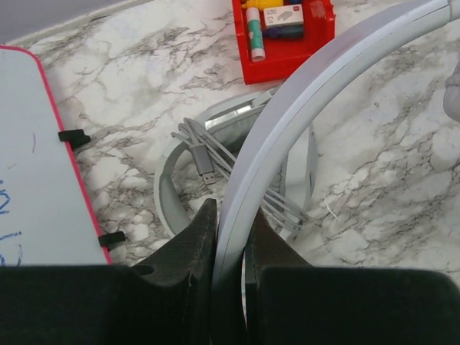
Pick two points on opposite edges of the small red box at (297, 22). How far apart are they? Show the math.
Physical size ≈ 12.1 cm
Edges: (236, 30), (334, 18)
Size in pixels = √((334 − 236)² + (30 − 18)²) = 99 px
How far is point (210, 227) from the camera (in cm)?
10.7
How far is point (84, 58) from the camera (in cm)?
50.6
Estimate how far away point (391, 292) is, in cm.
3.2
